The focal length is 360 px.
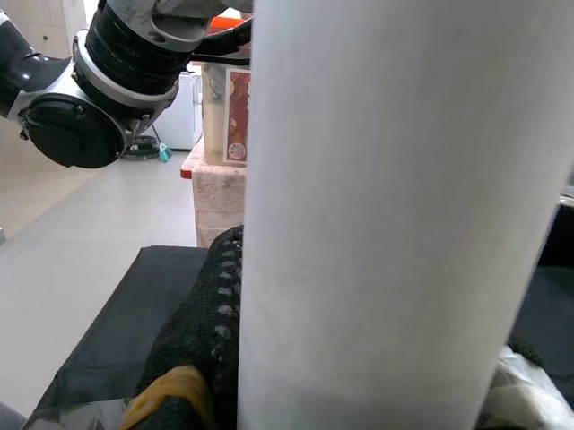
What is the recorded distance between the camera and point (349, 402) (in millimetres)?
62

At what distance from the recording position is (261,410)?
6.3 cm

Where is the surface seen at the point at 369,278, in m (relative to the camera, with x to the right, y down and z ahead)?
(0.012, 0.010, 0.055)

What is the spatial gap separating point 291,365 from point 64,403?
0.872 feet

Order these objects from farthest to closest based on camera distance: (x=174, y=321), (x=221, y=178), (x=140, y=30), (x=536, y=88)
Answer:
(x=221, y=178) > (x=140, y=30) > (x=174, y=321) > (x=536, y=88)

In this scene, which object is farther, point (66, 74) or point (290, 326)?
point (66, 74)

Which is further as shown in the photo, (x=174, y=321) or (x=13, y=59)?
(x=13, y=59)

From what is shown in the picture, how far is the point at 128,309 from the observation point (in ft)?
1.08

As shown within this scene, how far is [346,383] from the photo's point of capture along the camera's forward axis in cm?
6.1

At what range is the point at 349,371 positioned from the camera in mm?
61

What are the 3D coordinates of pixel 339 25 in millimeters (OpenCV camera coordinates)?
(7, -23, 45)

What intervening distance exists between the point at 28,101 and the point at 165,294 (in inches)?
7.77

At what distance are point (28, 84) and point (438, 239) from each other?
303mm

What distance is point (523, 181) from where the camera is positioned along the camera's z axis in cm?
4.8

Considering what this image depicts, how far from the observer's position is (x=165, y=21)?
0.664 ft

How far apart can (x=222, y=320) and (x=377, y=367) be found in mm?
27

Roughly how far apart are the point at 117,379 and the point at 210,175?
1.428 ft

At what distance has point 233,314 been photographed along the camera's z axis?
2.55 inches

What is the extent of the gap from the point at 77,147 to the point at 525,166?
28.1 cm

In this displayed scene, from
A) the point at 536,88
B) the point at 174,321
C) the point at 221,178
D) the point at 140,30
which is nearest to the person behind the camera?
the point at 536,88

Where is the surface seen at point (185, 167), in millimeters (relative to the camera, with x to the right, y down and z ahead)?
(-189, -80, 669)

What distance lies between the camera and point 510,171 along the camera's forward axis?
4.7cm

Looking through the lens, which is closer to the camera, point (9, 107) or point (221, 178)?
point (9, 107)
